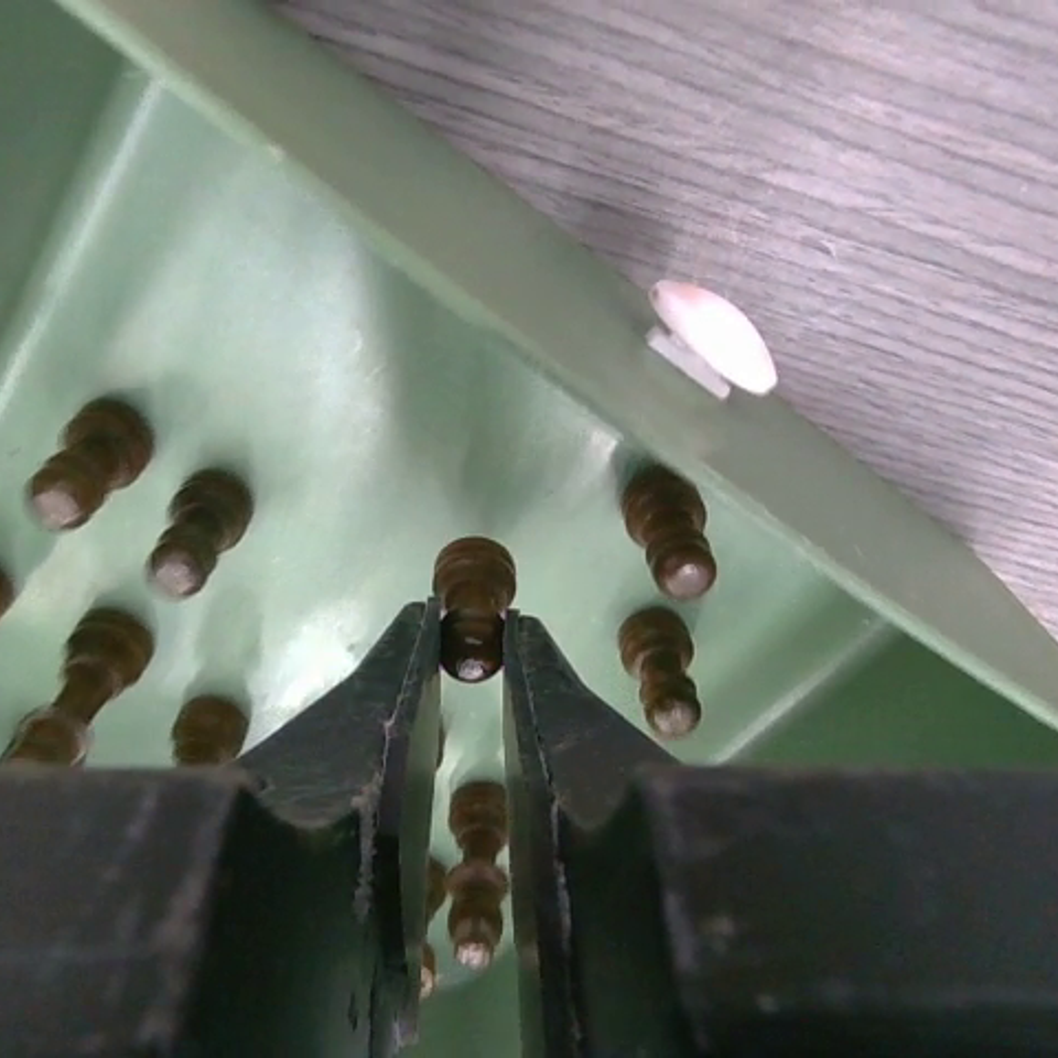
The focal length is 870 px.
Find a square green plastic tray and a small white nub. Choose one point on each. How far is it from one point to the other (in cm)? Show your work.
Square green plastic tray: pixel (146, 199), depth ≈ 14.2 cm
Small white nub: pixel (710, 340), depth ≈ 11.4 cm
Gap across the image ≈ 9.1 cm
Depth gap = 14.2 - 11.4 = 2.8 cm
Total distance = √(gap across the image² + depth gap²) = √(9.1² + 2.8²) = 9.5 cm
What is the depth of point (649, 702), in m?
0.169
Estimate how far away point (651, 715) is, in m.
0.167
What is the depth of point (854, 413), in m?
0.162
